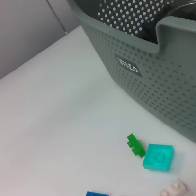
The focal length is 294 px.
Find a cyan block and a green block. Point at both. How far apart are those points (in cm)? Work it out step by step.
Cyan block: pixel (158, 156), depth ≈ 36.5 cm
Green block: pixel (136, 144), depth ≈ 38.7 cm
Offset across the image ≈ 2.8 cm
Depth offset = 38.7 − 36.5 = 2.2 cm
Straight-line distance = √(offset across the image² + depth offset²) = √(2.8² + 2.2²) = 3.6 cm
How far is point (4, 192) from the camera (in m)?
0.441
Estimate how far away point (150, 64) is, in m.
0.303
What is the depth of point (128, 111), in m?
0.458
